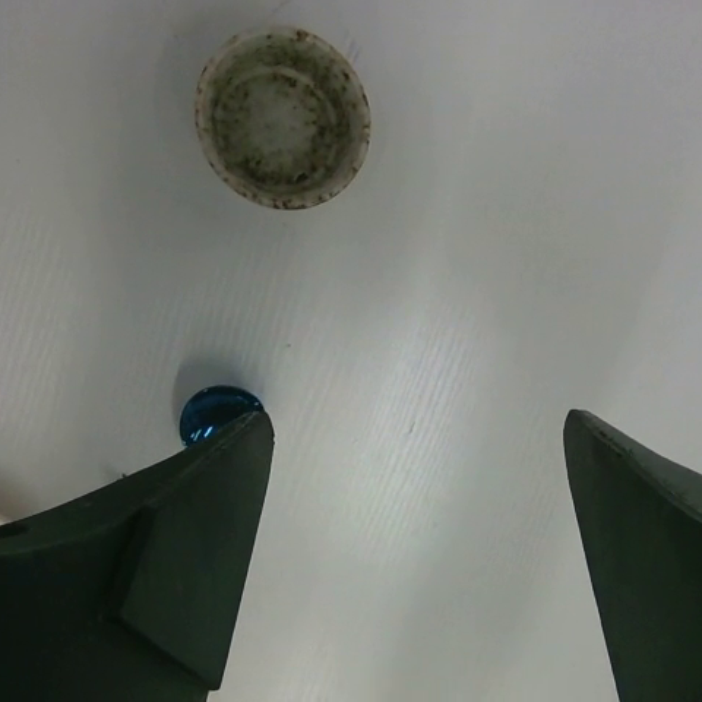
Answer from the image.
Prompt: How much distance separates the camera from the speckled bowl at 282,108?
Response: 26.5 cm

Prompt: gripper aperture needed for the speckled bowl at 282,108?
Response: 7.0 cm

